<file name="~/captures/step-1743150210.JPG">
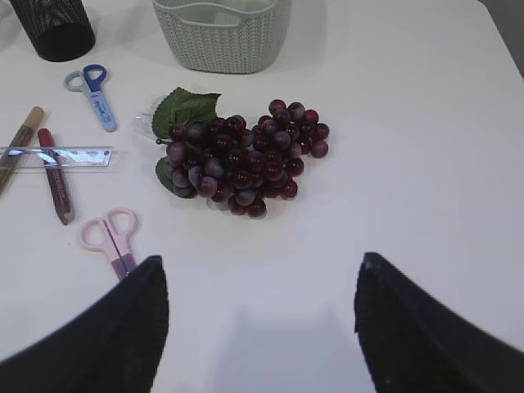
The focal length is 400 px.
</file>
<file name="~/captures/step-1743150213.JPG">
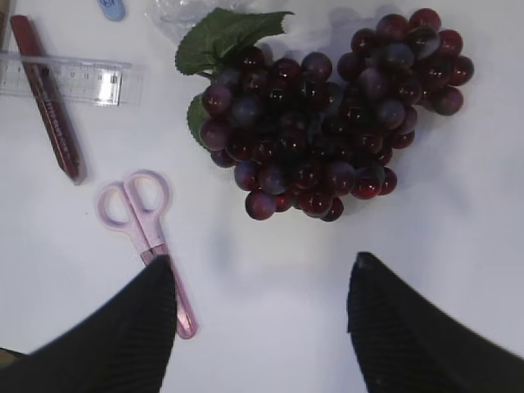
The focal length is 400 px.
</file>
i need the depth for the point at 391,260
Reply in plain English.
Somewhere near 0.274 m.

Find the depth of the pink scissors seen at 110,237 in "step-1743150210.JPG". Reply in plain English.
0.371 m, roughly.

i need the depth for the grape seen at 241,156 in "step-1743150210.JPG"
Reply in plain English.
0.350 m from the camera.

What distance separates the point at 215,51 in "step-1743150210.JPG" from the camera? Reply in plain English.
About 0.485 m.

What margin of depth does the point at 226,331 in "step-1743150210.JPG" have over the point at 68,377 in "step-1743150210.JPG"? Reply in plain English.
Looks like 0.259 m.

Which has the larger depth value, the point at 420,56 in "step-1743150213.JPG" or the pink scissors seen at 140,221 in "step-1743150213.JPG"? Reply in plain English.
I'd go with the pink scissors seen at 140,221 in "step-1743150213.JPG".

